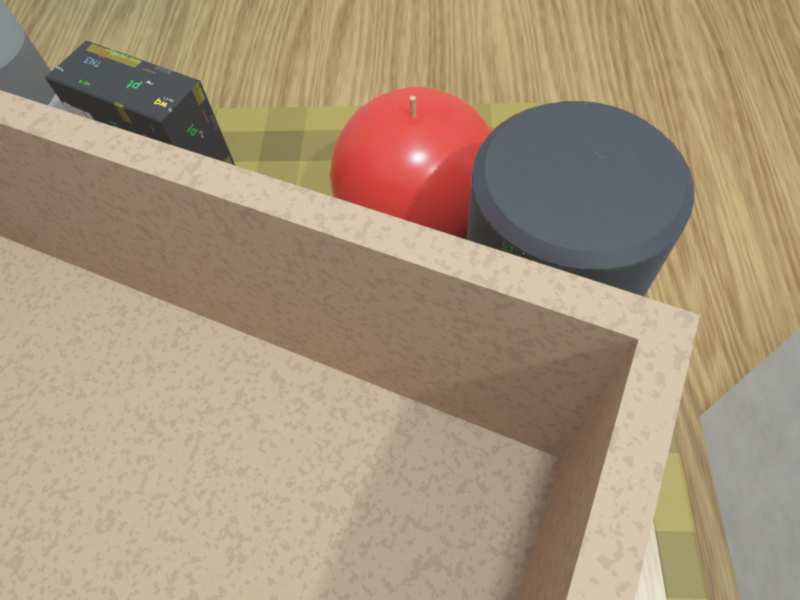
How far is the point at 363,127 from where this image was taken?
272 millimetres

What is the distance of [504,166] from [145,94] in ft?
0.58

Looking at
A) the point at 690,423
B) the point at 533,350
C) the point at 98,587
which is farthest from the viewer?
the point at 690,423

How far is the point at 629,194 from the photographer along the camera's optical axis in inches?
7.80

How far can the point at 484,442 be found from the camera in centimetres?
26.8

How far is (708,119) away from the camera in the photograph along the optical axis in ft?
3.86

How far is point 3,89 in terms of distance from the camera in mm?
304

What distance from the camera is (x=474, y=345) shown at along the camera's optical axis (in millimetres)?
206

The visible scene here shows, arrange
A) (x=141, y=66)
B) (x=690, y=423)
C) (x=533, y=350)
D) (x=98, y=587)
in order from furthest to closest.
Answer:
(x=690, y=423) → (x=141, y=66) → (x=98, y=587) → (x=533, y=350)

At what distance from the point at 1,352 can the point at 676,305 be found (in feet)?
3.06

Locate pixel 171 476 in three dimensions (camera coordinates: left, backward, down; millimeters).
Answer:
(101, -268, 78)

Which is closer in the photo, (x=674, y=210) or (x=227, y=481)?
(x=674, y=210)

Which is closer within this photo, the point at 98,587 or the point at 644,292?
the point at 644,292

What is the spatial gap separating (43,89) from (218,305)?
16.0 centimetres

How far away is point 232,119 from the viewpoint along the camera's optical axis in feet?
1.25

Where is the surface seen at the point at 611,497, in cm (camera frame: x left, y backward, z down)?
(-4.9, -14.2, 4.6)

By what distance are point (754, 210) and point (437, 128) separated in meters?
1.00

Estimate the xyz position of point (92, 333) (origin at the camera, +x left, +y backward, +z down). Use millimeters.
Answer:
(155, -306, 17)

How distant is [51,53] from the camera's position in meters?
1.38

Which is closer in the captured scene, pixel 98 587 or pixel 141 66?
pixel 98 587

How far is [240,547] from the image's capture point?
0.25 meters

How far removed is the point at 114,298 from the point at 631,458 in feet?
0.88

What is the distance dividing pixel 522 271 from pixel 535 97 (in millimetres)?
1154
